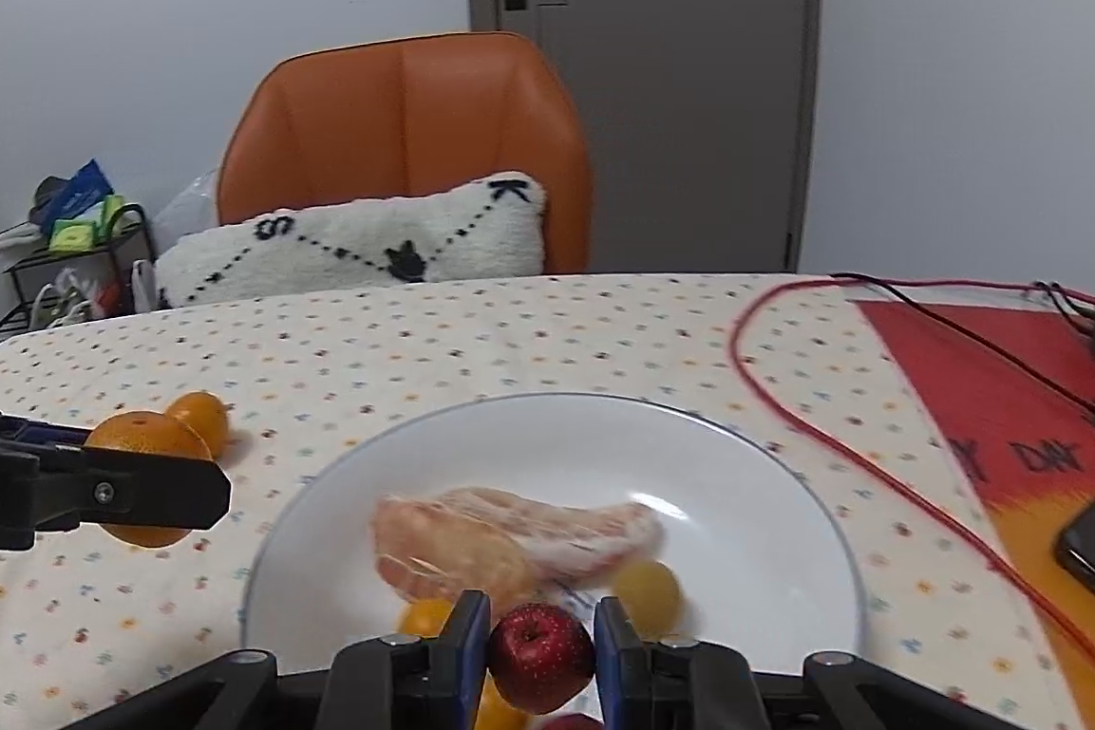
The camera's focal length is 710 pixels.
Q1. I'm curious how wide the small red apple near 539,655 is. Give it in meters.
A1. About 0.018 meters across.

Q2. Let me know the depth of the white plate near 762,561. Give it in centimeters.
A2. 25.4 centimeters.

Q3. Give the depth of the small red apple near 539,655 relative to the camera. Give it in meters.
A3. About 0.116 meters from the camera.

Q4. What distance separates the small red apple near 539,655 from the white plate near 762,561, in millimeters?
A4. ~160 millimeters

